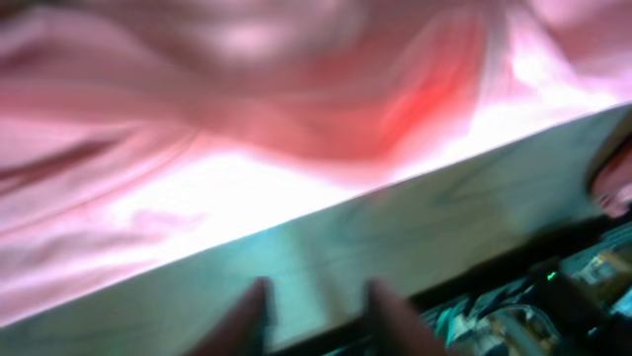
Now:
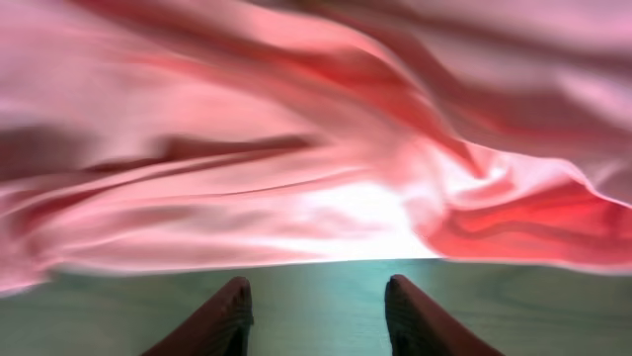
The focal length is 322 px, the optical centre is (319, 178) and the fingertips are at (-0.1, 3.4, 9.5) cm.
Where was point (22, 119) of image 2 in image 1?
out of view
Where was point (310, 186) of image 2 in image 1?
[114, 194]
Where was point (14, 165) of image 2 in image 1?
out of view
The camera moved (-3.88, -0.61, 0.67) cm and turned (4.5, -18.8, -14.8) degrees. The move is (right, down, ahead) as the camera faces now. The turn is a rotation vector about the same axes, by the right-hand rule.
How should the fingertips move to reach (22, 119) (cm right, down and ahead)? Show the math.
Match in image 1: out of view, so can't triangulate
Estimated depth ~ 15.4 cm
Right of the camera ~ -14.4 cm
Down from the camera ~ -2.9 cm
Offset = (right, down, depth) - fingertips = (-14.4, -2.9, 15.4) - (-0.1, 3.4, 9.5) = (-14.3, -6.3, 5.9) cm
Between the fingers? no
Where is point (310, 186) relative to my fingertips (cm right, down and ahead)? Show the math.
Match in image 1: (114, 194)
Lens distortion: small
With the camera's turn undone = (114, 194) rotated by (-4.5, 18.8, 14.8) degrees = (239, 182)
Parallax in x = 239 - 310 = -71 px
Pixels from centre = 239 - 319 = -80 px
Depth = (focal length * move right - pixels from centre * move ahead) / parallax = (322 * (-3.88) - (-80) * 0.67) / (-71) = (-1249.36 - (-53.6)) / (-71) = -1195.76 / (-71) = 16.8 cm
Right of the camera = (x - centre x) * depth / focal length = (310 - 319) * 16.8 / 322 = -0.5 cm
Down from the camera = (y - centre y) * depth / focal length = (186 - 178) * 16.8 / 322 = 0.4 cm
Offset = (right, down, depth) - fingertips = (-0.5, 0.4, 16.8) - (-0.1, 3.4, 9.5) = (-0.4, -3.0, 7.3) cm
Between the fingers? no
